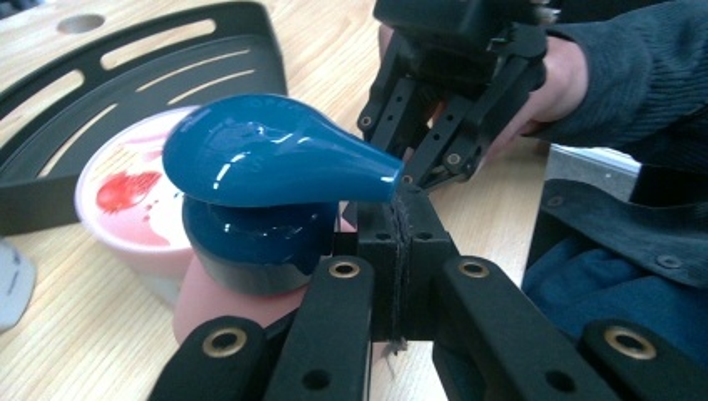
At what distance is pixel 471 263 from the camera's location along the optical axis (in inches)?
2.93

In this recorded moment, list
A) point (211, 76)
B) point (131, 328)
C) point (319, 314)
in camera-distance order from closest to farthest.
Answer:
point (319, 314) < point (131, 328) < point (211, 76)

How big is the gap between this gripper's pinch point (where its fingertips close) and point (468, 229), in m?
0.143

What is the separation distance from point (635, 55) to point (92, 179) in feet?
0.966

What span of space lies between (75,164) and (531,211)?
1.096ft

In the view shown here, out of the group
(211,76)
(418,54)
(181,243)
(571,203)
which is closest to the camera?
(181,243)

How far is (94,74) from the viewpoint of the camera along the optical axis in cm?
31.9

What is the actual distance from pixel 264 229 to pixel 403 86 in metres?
0.119

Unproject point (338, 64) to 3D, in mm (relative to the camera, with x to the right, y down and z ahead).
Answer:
(-16, -139, 368)

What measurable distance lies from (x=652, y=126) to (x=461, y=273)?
0.240 meters

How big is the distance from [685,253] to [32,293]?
15.99 inches

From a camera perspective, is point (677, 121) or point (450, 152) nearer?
point (450, 152)

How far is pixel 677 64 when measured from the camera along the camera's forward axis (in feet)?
0.699

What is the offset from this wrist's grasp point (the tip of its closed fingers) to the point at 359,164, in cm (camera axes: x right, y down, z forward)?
(-0.8, -1.5, -3.5)

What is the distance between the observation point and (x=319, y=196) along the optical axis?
0.261ft

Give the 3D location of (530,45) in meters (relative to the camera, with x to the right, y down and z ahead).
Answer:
(0.073, -0.065, 0.150)

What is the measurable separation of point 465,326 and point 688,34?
0.860 feet

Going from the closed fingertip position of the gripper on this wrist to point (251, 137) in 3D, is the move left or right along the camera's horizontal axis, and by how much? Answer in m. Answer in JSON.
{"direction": "left", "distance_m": 0.031}

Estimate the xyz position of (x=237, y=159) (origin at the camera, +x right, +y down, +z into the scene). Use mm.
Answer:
(-24, -8, 74)

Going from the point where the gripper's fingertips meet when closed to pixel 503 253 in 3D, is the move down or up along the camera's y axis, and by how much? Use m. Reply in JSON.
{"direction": "down", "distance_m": 0.026}

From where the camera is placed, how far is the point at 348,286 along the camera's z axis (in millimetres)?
69

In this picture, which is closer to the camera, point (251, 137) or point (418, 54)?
point (251, 137)

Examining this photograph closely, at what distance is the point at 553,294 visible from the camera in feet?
0.784

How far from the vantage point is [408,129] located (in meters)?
0.185

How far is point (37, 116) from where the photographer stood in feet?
0.947

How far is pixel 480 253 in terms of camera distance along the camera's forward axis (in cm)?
22.8

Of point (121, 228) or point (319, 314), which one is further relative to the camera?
point (121, 228)
